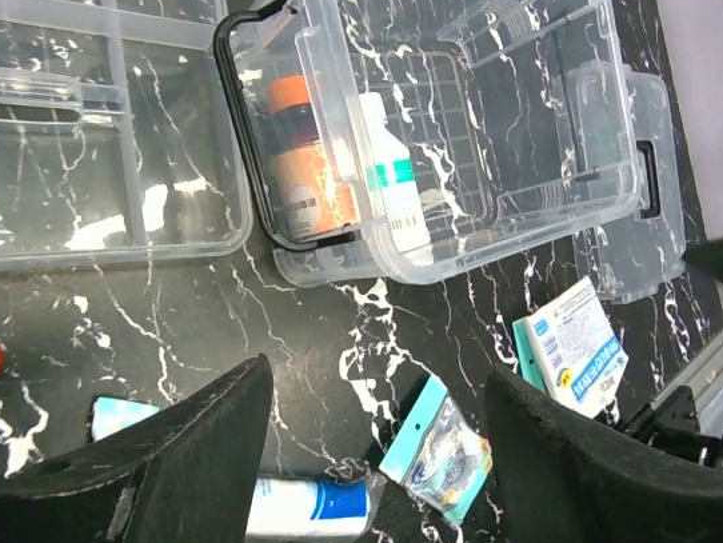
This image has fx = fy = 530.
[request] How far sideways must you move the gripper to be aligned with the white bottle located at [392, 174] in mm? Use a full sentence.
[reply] The sideways correction needed to align the end effector with the white bottle located at [392, 174] is 7 mm to the right.
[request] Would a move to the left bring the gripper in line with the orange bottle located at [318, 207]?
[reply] Yes
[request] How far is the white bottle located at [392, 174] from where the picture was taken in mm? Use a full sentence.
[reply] In camera coordinates, the white bottle located at [392, 174] has a depth of 320 mm.
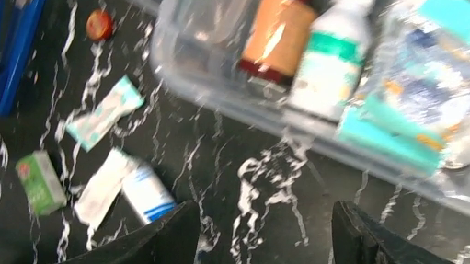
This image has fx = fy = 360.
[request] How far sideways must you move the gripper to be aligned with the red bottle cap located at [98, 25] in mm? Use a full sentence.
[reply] The sideways correction needed to align the end effector with the red bottle cap located at [98, 25] is 166 mm to the left.
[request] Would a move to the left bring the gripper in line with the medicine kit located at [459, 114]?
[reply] No
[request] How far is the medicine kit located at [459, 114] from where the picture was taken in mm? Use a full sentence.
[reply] In camera coordinates, the medicine kit located at [459, 114] has a depth of 245 mm.
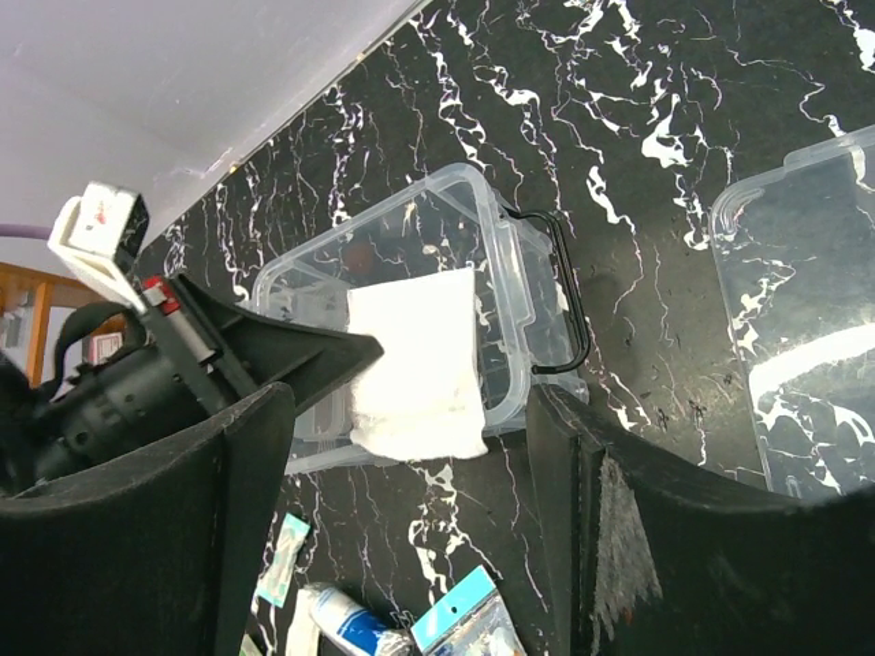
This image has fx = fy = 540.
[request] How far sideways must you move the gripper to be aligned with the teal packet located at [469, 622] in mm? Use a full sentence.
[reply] The sideways correction needed to align the end effector with the teal packet located at [469, 622] is 31 mm to the right.
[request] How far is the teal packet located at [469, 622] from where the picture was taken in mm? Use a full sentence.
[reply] In camera coordinates, the teal packet located at [469, 622] has a depth of 392 mm.
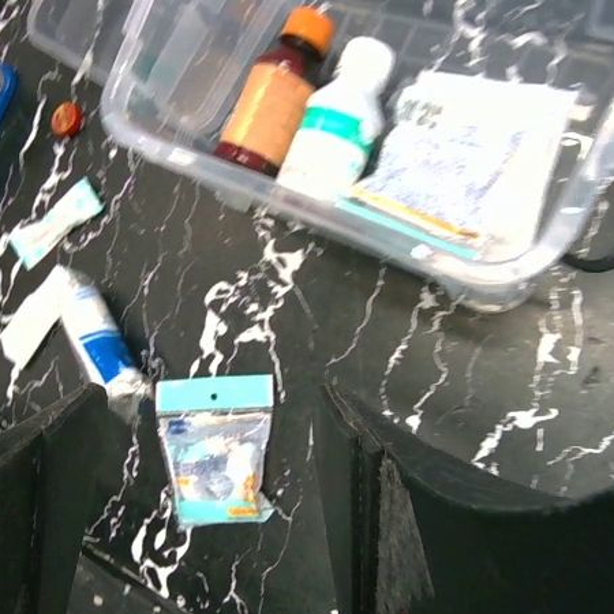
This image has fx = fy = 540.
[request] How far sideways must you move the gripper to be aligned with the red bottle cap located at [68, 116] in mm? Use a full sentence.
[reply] The sideways correction needed to align the end effector with the red bottle cap located at [68, 116] is 121 mm to the left.
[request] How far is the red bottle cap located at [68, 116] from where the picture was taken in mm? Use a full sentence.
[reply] In camera coordinates, the red bottle cap located at [68, 116] has a depth of 425 mm.
